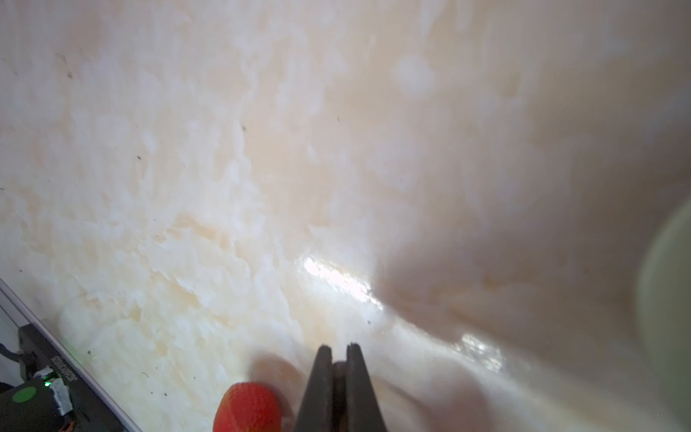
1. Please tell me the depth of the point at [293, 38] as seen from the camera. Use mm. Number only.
118
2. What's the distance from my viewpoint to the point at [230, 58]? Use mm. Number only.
133
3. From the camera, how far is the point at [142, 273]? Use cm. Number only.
19.4
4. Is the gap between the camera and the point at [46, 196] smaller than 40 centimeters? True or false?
true
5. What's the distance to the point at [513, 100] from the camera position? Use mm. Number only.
91
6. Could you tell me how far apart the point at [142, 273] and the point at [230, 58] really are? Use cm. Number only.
16.7
